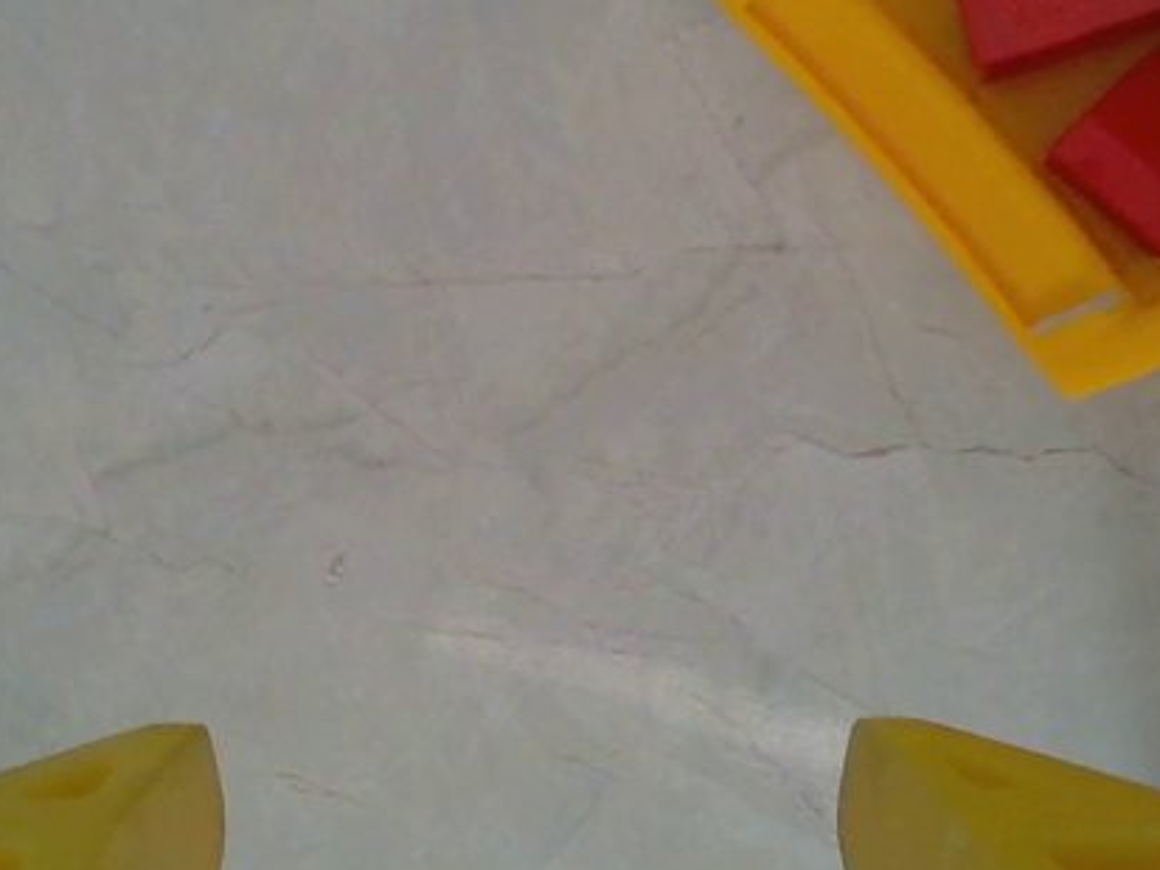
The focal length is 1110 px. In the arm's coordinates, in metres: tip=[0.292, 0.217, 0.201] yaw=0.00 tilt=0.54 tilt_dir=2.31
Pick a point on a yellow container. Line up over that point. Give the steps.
Yellow container: pixel (903, 150)
Going straight down, the gripper lands at: (820, 456)
Error right in the picture ~ 0.021 m
Error up in the picture ~ 0.068 m
Picture right, in the arm's axes = (cos(yaw), sin(yaw)) = (cos(0.00), sin(0.00)) = (1.000, 0.000)
Picture up, in the arm's axes = (-sin(yaw), cos(yaw)) = (0.000, 1.000)
Move = error right * picture right + error up * picture up = 0.021 * (1.000, 0.000) + 0.068 * (0.000, 1.000) = (0.021, 0.068) m
Target = tip + move = (0.292, 0.217) + (0.021, 0.068) = (0.313, 0.285) m
Length of the move = sqrt(0.021**2 + 0.068**2) = 0.071 m
Lined up before moving (within 0.02 m)? 0.071 >= 0.02, so no
